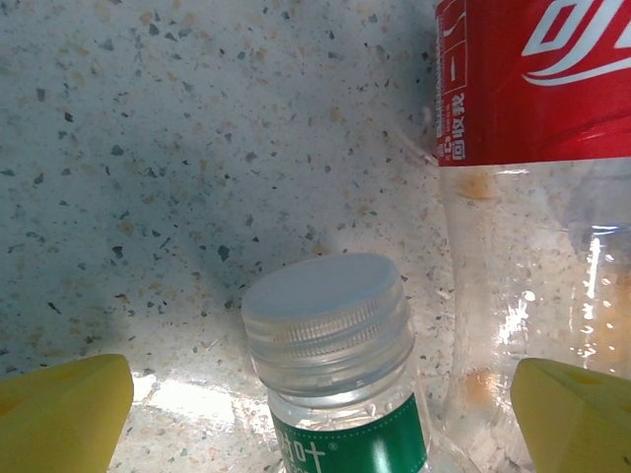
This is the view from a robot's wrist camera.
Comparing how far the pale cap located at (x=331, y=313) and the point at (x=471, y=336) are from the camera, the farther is the point at (x=471, y=336).
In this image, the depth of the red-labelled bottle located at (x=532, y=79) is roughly 86 millimeters.
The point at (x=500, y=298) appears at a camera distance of 154 millimeters.
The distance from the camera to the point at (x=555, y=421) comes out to 77 millimeters.
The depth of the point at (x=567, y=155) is 86 millimeters.
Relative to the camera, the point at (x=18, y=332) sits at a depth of 95 millimeters.
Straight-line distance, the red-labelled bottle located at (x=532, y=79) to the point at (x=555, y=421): 73 millimeters.
